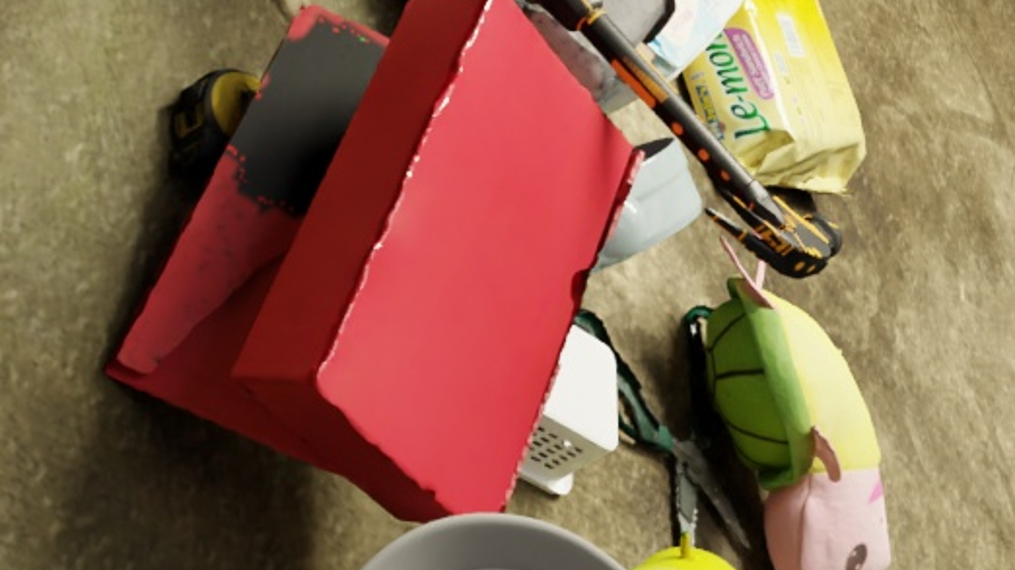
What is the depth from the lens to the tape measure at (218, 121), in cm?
86.8
